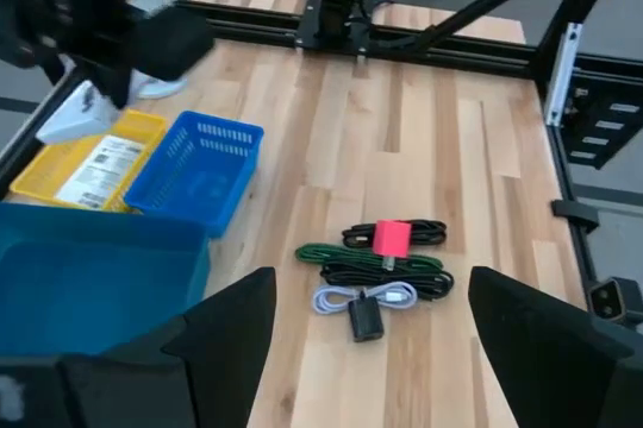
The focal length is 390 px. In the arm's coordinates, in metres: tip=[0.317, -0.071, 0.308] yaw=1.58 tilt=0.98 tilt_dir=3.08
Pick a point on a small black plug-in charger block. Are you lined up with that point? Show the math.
Small black plug-in charger block: at (364, 310)
Spot straight below the gripper: below the picture
Gap right in the picture ≈ 0.041 m
Gap up in the picture ≈ 0.109 m
Picture right, in the arm's axes = (cos(yaw), sin(yaw)) = (cos(1.58), sin(1.58)) = (-0.009, 1.000)
Picture up, in the arm's axes = (-sin(yaw), cos(yaw)) = (-1.000, -0.009)
Move = gap right · picture right + gap up · picture up = 0.041 · (-0.009, 1.000) + 0.109 · (-1.000, -0.009) = (-0.109, 0.040) m
Goal = tip + move = (0.317, -0.071) + (-0.109, 0.040) = (0.208, -0.031) m
Distance to move = √((-0.109)² + 0.040²) = 0.116 m
Lined up (within 0.02 m)? 0.116 ≥ 0.02, so no
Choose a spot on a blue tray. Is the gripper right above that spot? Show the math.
Blue tray: at (79, 275)
Spot straight below the gripper: below the picture
Gap right in the picture ≈ -0.274 m
Gap up in the picture ≈ 0.150 m
Picture right, in the arm's axes = (cos(yaw), sin(yaw)) = (cos(1.58), sin(1.58)) = (-0.009, 1.000)
Picture up, in the arm's axes = (-sin(yaw), cos(yaw)) = (-1.000, -0.009)
Move = gap right · picture right + gap up · picture up = -0.274 · (-0.009, 1.000) + 0.150 · (-1.000, -0.009) = (-0.148, -0.275) m
Goal = tip + move = (0.317, -0.071) + (-0.148, -0.275) = (0.169, -0.346) m
Distance to move = √((-0.148)² + (-0.275)²) = 0.312 m
Lined up (within 0.02 m)? 0.312 ≥ 0.02, so no
